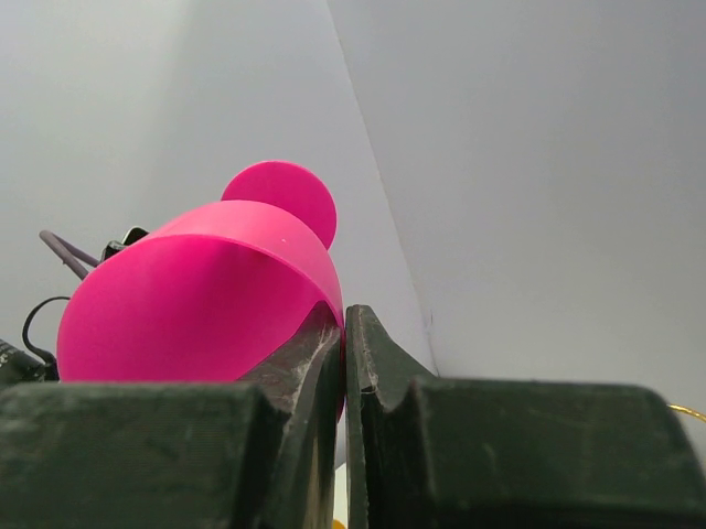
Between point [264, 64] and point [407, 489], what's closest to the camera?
point [407, 489]
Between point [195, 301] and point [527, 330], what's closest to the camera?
point [195, 301]
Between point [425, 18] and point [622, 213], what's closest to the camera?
point [622, 213]
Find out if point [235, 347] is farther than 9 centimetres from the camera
yep
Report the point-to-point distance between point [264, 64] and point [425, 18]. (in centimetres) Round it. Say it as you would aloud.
twenty-eight centimetres
